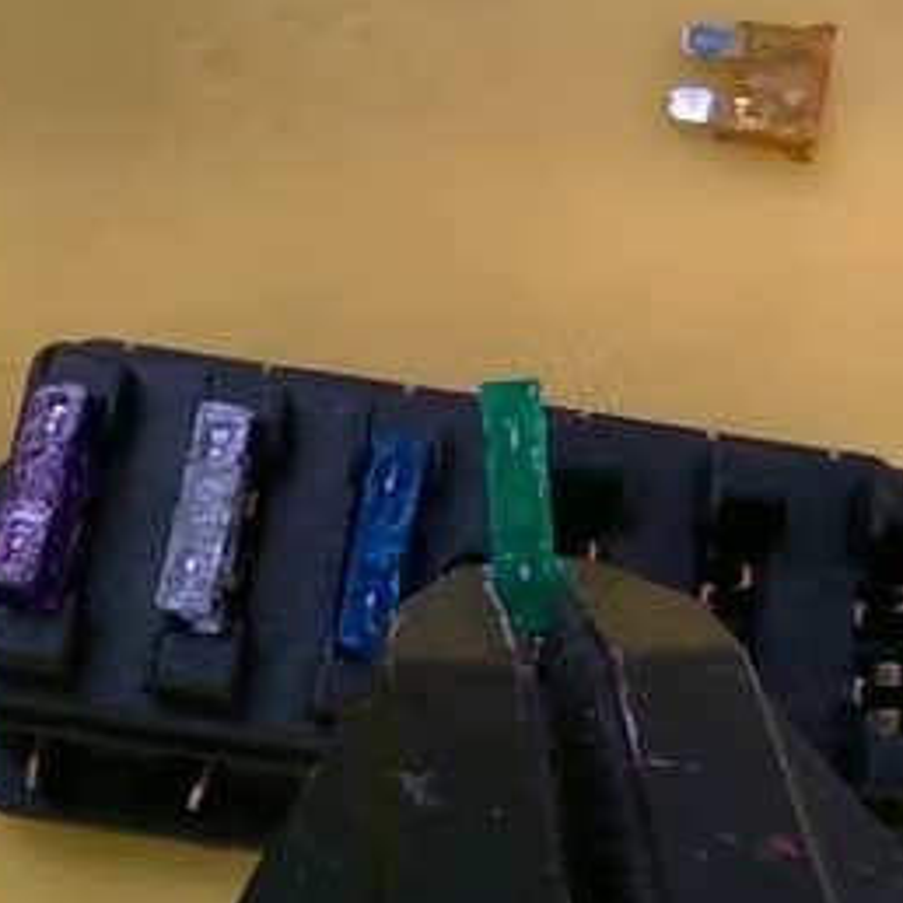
Input: False or true: from the camera, it is false that the orange fuse at (768, 85) is left of the green fuse at (512, 502)?
Output: true
Input: Measuring horizontal pixel position from the image's left edge, is the grey fuse at (208, 516) nearer to that edge than the green fuse at (512, 502)?
Output: yes
Input: Suppose the picture is spun 180°: on which side of the blue fuse at (390, 537) does the grey fuse at (208, 516) land, right or left?
Output: right
Input: If you were aiming the camera, would you swing it right or left to put the fuse box at (288, 575) dead centre?
Output: left
Input: Keeping the purple fuse at (43, 502) visible while masking the orange fuse at (768, 85), from which side of the image should a card slide in: left or right?
Output: right
